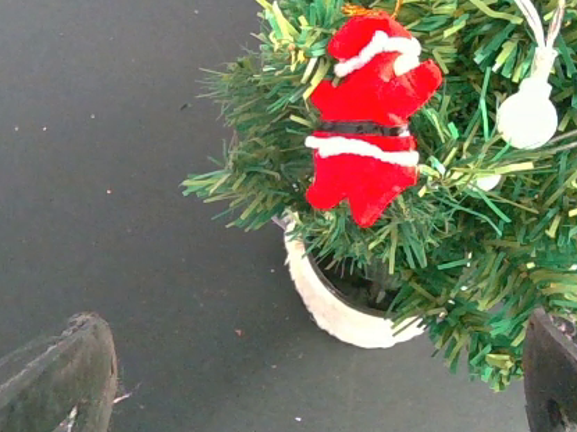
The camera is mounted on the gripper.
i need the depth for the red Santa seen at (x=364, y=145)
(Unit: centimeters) About 14.5 cm
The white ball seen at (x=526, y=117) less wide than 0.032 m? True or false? True
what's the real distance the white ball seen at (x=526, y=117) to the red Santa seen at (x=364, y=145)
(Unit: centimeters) About 4.2 cm
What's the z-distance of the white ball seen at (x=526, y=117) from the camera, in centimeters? About 14.1 cm
